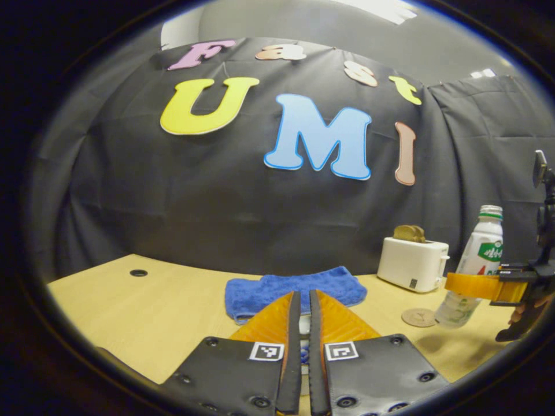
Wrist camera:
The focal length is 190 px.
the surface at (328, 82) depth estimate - 591 mm.
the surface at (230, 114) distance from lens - 533 mm.
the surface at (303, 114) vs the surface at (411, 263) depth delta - 143 mm.
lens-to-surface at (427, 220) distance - 610 mm.
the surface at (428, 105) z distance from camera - 638 mm.
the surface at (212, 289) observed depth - 429 mm.
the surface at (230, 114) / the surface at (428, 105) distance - 1062 mm.
